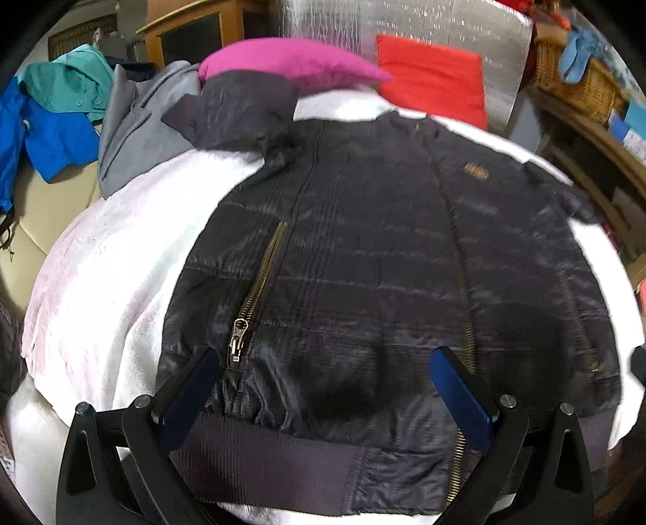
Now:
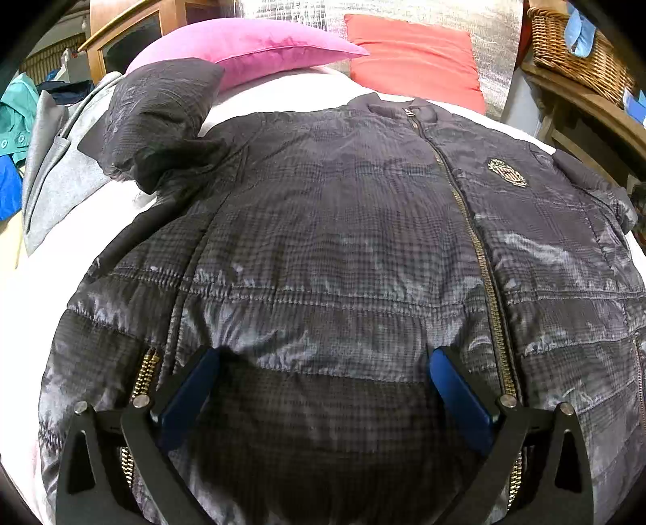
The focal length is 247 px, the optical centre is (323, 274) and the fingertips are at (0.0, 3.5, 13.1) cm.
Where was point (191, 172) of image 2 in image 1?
[288, 150]
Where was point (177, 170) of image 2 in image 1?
[282, 148]
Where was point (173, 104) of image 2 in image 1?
[281, 108]
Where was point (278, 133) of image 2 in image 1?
[333, 136]
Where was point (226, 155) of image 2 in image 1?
[305, 145]
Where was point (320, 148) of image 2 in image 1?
[360, 149]
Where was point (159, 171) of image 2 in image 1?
[273, 147]
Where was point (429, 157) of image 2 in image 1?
[424, 160]
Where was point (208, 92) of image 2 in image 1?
[295, 103]
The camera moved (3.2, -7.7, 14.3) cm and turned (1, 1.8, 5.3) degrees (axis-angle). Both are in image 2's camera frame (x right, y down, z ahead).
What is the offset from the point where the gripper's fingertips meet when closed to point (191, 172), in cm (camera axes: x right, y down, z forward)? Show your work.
In image 1: (288, 150)
Lens distortion: too large to triangulate
Depth ≈ 15.7 cm
Right of the camera ≈ -10.0 cm
Down from the camera ≈ -7.8 cm
Offset = (right, down, depth) − fingertips = (-10.0, -7.8, 15.7) − (0.0, 3.5, 13.1) = (-10.0, -11.3, 2.6) cm
Would closing now pinch that exact spot? no
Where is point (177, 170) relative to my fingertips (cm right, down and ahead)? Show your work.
In image 1: (282, 148)
Lens distortion: too large to triangulate
Depth ≈ 14.9 cm
Right of the camera ≈ -10.9 cm
Down from the camera ≈ -7.8 cm
Offset = (right, down, depth) − fingertips = (-10.9, -7.8, 14.9) − (0.0, 3.5, 13.1) = (-10.9, -11.3, 1.8) cm
Would closing now pinch that exact spot? no
